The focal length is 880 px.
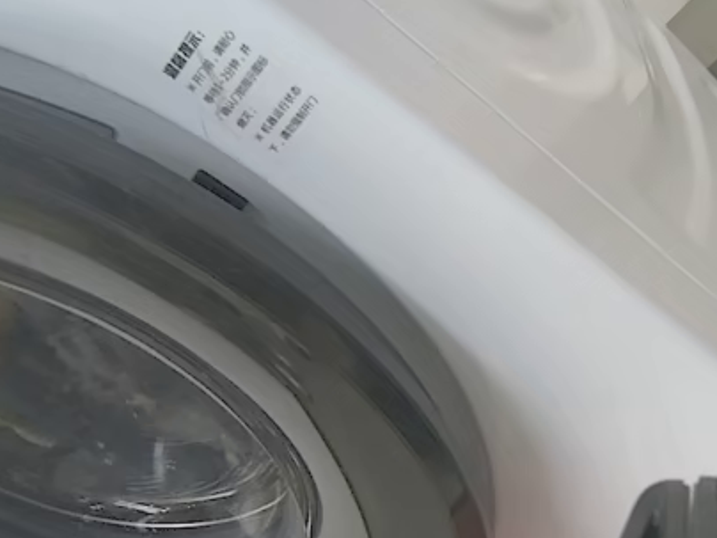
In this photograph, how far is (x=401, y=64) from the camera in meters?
0.342

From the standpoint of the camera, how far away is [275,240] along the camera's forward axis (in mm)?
335

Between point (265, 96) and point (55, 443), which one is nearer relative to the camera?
point (265, 96)

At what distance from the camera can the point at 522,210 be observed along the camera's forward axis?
333 mm

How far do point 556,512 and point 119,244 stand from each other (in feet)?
0.758

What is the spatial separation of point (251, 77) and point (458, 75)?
85mm

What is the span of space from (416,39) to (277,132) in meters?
0.072

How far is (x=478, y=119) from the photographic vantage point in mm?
353

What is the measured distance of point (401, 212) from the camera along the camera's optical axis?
0.339m

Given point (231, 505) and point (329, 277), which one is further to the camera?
point (231, 505)

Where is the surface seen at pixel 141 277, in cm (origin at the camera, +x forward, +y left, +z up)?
(33.7, 7.0, -0.4)

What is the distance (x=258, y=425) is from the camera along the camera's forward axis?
38.6 cm

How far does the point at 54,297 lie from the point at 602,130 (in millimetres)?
247

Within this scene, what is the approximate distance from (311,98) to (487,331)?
11.2cm

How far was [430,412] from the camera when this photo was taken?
1.171ft

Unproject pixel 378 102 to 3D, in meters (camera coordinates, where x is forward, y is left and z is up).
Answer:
(0.323, -0.009, 0.058)

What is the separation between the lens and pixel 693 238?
417 millimetres

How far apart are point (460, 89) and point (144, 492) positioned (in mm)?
292

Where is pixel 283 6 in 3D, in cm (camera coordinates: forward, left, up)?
(31.8, 2.2, 8.6)

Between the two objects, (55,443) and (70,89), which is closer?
(70,89)

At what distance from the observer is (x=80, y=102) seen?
339 mm
